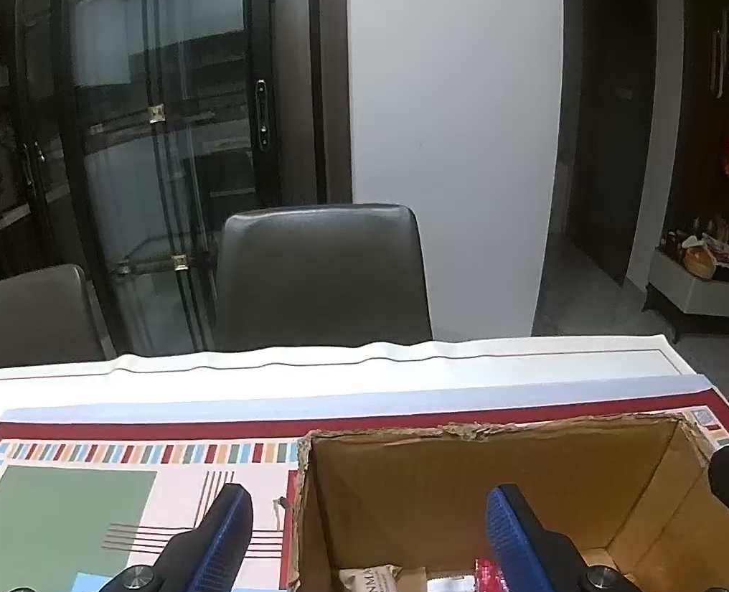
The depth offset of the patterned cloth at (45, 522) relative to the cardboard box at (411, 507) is 2.8 inches.
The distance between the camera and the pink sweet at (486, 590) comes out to 9.3 inches.
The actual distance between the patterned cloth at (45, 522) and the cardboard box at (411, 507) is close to 14.1 inches.
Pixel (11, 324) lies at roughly 23.6 inches from the camera.
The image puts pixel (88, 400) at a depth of 18.7 inches.
